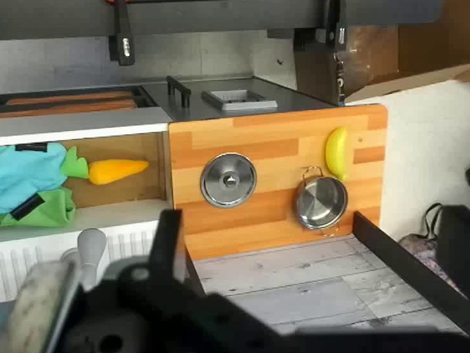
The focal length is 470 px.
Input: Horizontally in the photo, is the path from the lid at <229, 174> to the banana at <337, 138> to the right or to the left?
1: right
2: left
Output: 1
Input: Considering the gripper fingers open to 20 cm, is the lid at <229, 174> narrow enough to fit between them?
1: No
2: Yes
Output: 2
